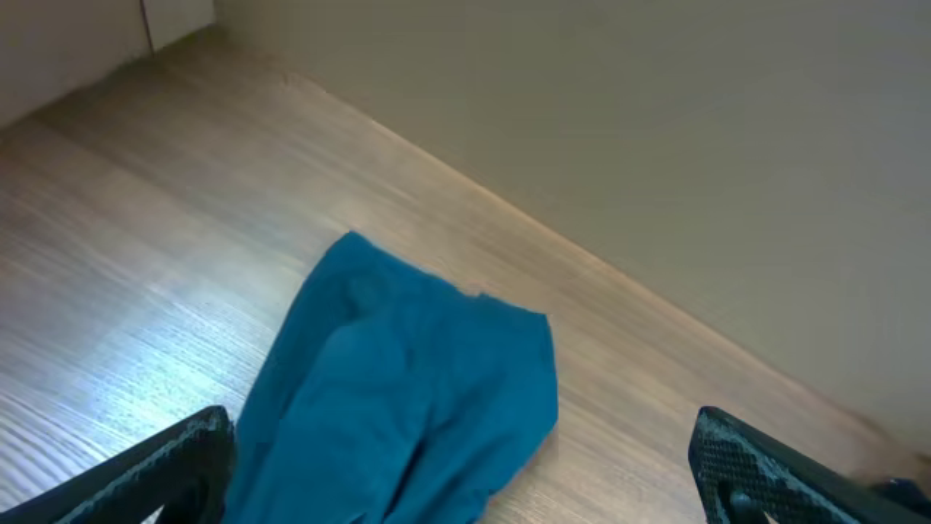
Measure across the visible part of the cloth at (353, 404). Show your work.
True size ≈ 27.1 cm
Endpoints: (263, 365), (512, 475)
Size in the image = √((512 − 263)² + (475 − 365)²) = 272 px
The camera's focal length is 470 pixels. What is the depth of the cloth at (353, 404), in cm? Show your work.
Distance from the camera = focal length × true size / size in the image = 470 × 27.1 / 272 = 46.8 cm
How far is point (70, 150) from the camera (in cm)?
51.4
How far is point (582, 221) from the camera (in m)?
0.659
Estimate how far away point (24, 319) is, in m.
0.417
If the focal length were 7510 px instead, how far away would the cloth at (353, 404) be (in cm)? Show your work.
Distance from the camera = focal length × true size / size in the image = 7510 × 27.1 / 272 = 748.2 cm
